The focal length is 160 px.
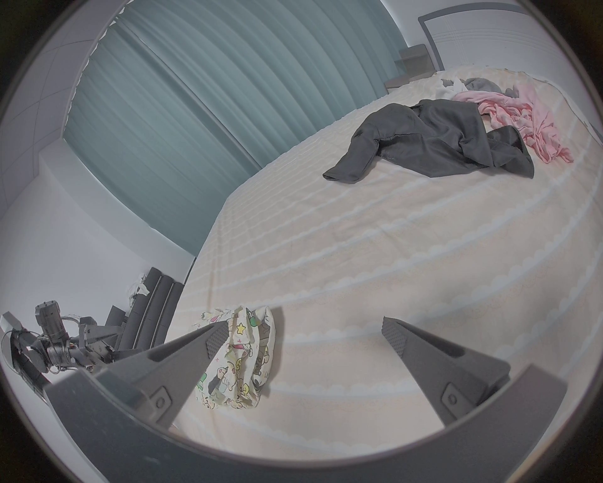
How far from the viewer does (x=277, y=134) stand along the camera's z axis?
3.937 feet

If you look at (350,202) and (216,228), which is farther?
(216,228)

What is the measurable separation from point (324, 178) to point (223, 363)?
1.772 feet

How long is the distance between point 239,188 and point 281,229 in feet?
3.189

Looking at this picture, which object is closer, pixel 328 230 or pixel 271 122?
pixel 328 230

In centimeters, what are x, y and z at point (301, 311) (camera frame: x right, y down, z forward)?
(0.1, 11.9, 26.8)

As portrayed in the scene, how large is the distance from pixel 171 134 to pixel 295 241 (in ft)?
5.404

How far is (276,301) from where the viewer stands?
1.031ft

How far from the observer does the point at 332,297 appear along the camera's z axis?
0.825ft

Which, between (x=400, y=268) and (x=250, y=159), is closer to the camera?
(x=400, y=268)

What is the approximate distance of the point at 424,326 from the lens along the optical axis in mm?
152

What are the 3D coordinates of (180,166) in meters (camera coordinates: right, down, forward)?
(-1.186, -0.739, 1.276)

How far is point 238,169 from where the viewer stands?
1.384 meters

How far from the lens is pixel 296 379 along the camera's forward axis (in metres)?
0.197

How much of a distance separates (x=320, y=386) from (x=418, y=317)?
157mm

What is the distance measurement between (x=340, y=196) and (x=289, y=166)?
521 mm

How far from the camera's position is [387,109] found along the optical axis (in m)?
0.344

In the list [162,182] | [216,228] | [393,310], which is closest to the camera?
[393,310]

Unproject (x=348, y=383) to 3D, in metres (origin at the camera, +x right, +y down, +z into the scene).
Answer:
(0.060, 0.177, 0.160)

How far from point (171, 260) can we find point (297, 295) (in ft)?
7.468

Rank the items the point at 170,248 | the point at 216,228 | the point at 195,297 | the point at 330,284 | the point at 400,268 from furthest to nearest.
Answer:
the point at 170,248
the point at 216,228
the point at 195,297
the point at 330,284
the point at 400,268

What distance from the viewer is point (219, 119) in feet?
3.420

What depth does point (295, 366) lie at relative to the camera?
0.694ft
